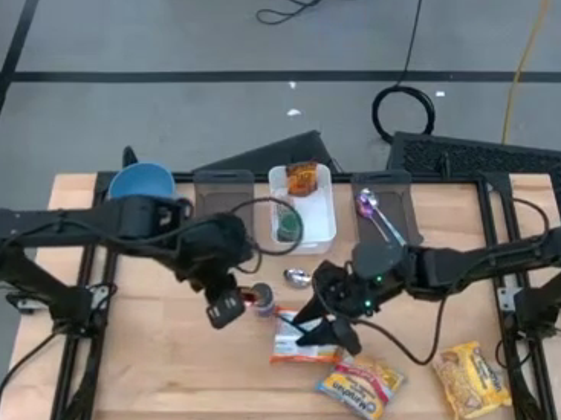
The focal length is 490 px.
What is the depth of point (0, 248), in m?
0.632
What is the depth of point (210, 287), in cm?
74.7
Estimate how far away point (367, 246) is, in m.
0.724
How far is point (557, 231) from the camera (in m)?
0.672
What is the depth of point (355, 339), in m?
0.730
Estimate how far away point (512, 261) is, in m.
0.692
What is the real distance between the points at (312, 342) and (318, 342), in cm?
1.0
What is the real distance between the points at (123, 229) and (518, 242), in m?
0.542
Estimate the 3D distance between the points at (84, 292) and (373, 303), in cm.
53.8
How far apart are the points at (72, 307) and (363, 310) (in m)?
0.529
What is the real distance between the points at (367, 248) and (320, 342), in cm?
18.1
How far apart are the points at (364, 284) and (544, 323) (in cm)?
37.3
